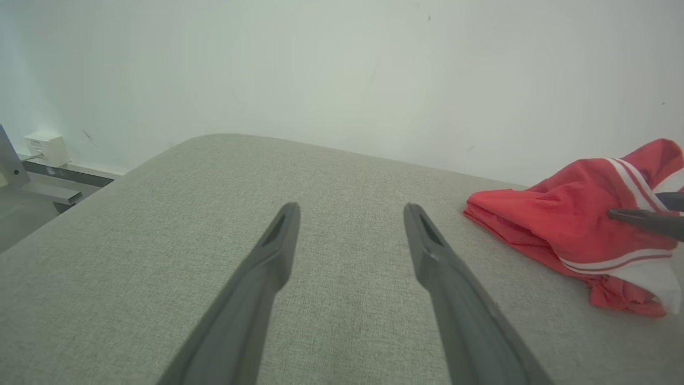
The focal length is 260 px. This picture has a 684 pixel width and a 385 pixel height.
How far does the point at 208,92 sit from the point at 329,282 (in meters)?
0.599

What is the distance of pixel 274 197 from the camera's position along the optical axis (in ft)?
0.989

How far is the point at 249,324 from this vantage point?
61 mm

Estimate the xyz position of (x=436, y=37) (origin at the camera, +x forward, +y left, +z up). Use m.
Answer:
(0.516, -0.188, 0.336)

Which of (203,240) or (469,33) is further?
(469,33)

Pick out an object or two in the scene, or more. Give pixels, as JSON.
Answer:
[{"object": "small white box", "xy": [47, 148]}]

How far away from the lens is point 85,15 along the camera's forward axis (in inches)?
21.19

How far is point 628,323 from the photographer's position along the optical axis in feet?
0.725

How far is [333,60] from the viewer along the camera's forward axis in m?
0.552

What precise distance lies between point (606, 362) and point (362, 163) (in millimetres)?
345

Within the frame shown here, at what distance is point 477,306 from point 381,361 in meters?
0.140

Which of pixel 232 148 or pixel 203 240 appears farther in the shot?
pixel 232 148

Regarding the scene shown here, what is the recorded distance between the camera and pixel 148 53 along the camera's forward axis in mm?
572

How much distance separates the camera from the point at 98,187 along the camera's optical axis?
72.4cm

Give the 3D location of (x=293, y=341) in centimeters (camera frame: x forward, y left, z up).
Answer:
(17.6, 3.4, -9.6)

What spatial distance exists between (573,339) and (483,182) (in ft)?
0.944

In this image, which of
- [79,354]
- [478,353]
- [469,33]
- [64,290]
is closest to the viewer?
[478,353]

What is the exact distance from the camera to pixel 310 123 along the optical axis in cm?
62.6
